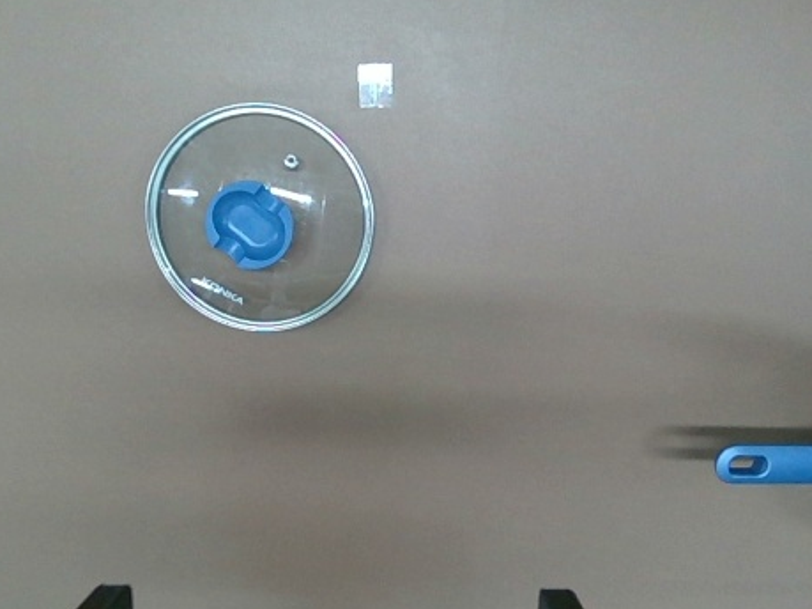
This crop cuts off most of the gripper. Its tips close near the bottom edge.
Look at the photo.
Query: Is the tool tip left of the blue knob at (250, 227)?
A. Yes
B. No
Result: B
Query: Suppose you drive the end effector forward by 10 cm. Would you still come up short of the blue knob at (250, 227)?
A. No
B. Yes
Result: B
